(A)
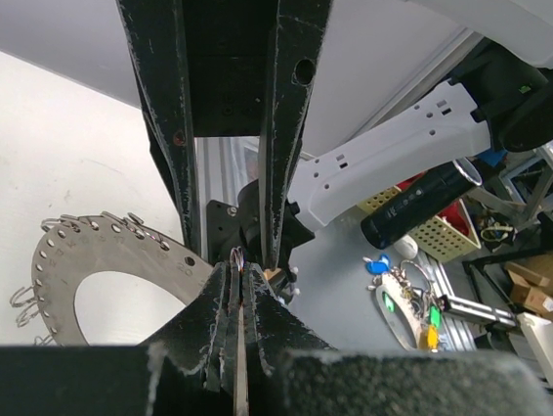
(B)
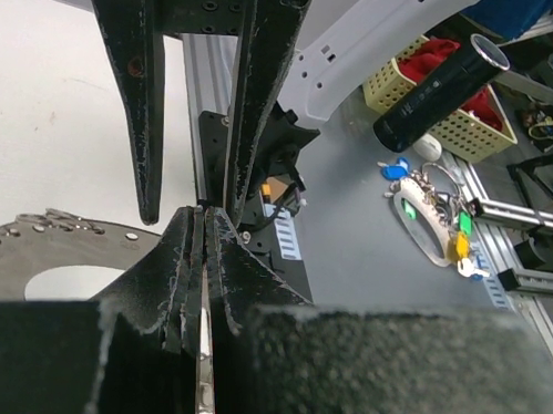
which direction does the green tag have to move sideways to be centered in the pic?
left
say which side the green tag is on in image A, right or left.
right
